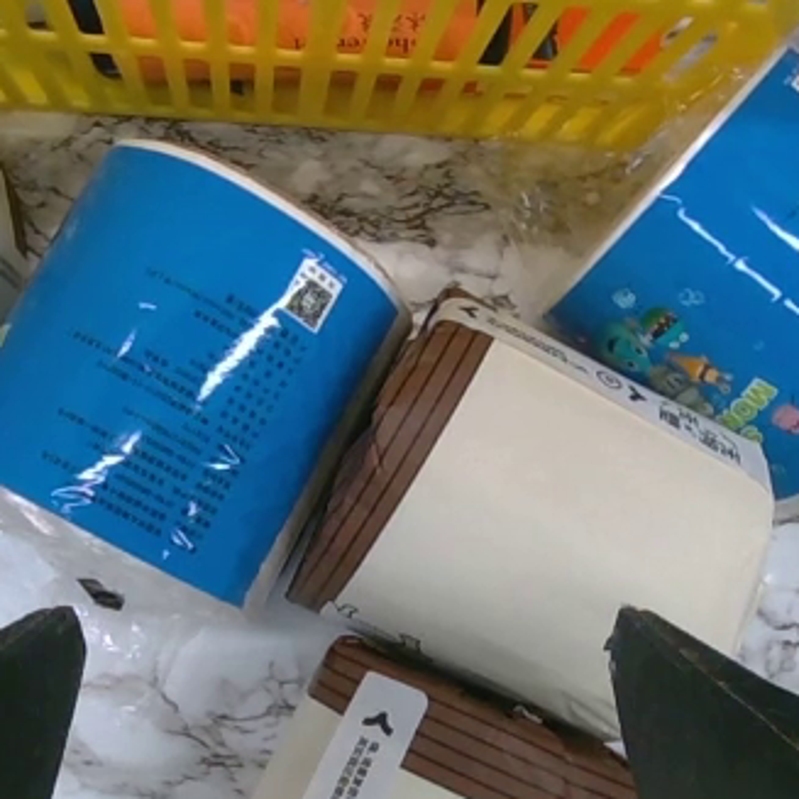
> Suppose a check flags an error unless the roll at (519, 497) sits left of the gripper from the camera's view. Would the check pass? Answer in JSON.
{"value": "no"}
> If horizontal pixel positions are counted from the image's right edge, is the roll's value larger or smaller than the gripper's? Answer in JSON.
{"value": "smaller"}
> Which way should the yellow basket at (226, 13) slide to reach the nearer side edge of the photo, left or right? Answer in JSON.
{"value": "left"}
